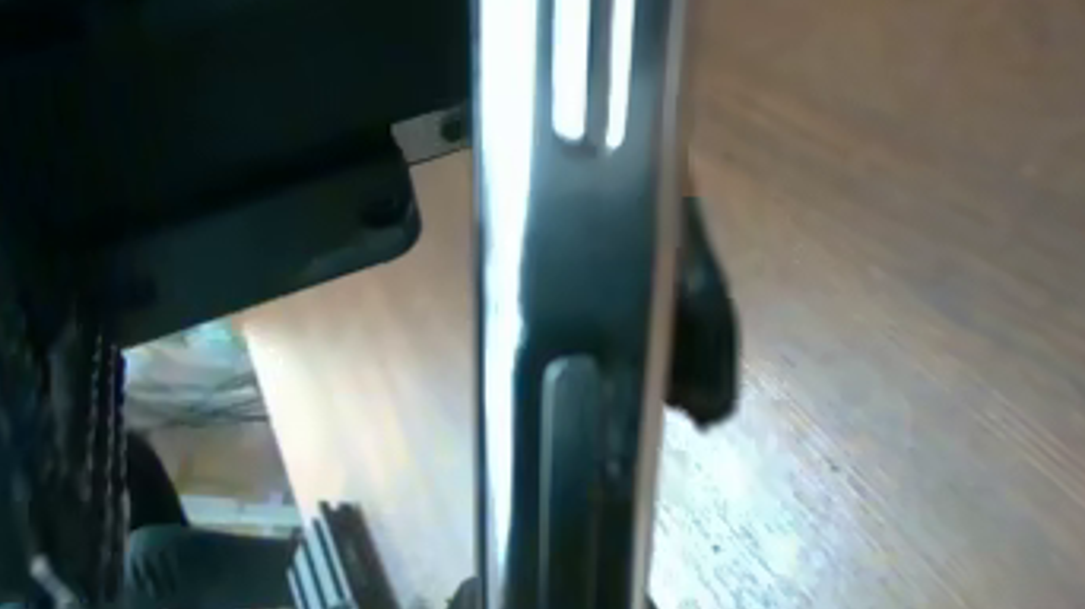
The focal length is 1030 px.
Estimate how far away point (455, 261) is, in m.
0.586
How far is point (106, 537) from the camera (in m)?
0.113
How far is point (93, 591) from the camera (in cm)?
9.9
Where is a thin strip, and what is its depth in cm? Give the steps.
Location: (563, 166)
Edge pixels: (479, 252), (679, 264)
Apparent size = sqrt((679 - 479)^2 + (264 - 252)^2) = 200 px
Physical size: about 1.1 cm
Distance = focal length * physical size / apparent size = 1030 * 1.1 / 200 = 5.7 cm
